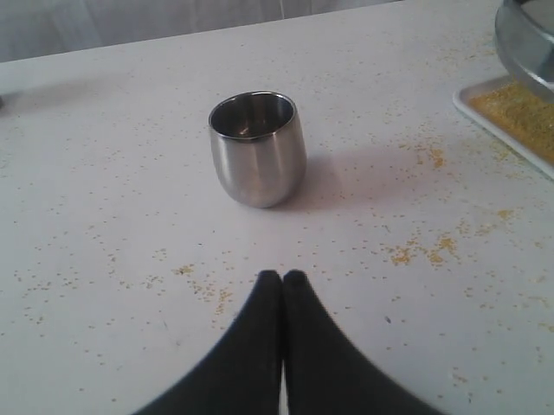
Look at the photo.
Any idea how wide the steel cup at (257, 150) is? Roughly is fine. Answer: approximately 7 centimeters
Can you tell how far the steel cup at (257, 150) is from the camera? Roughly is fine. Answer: approximately 31 centimeters
